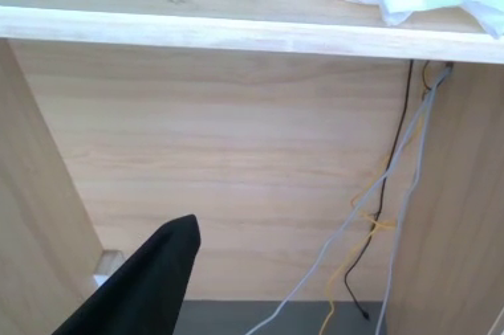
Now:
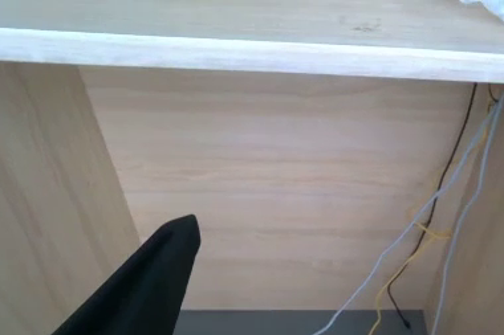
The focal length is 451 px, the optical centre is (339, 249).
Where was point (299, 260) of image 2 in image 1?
[253, 249]
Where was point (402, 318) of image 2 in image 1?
[360, 309]
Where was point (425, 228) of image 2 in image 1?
[373, 218]
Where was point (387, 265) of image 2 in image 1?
[343, 255]
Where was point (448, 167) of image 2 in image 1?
[393, 156]
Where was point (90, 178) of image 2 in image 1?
[30, 163]
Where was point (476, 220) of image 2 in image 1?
[419, 209]
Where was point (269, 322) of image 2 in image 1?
[229, 311]
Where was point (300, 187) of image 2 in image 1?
[247, 175]
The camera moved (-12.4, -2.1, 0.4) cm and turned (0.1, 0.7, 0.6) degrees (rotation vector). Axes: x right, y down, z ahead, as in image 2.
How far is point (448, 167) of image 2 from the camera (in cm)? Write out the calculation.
Same point in image 1: (393, 156)
Lens distortion: small
With the camera's turn undone = (393, 156) rotated by (-0.1, -0.7, -0.6) degrees = (386, 156)
Parallax in x = 386 - 448 = -62 px
Pixels from centre = 386 - 339 = 47 px
Depth = (focal length * move right - pixels from centre * move ahead) / parallax = (451 * (-12.4) - 47 * 0.4) / (-62) = (-5592.4 - 18.8) / (-62) = -5611.2 / (-62) = 90.5 cm
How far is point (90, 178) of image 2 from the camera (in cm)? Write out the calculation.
Same point in image 1: (30, 163)
Lens distortion: small
With the camera's turn undone = (30, 163) rotated by (-0.1, -0.7, -0.6) degrees = (21, 166)
Parallax in x = 21 - 90 = -69 px
Pixels from centre = 21 - 339 = -318 px
Depth = (focal length * move right - pixels from centre * move ahead) / parallax = (451 * (-12.4) - (-318) * 0.4) / (-69) = (-5592.4 - (-127.2)) / (-69) = -5465.2 / (-69) = 79.2 cm
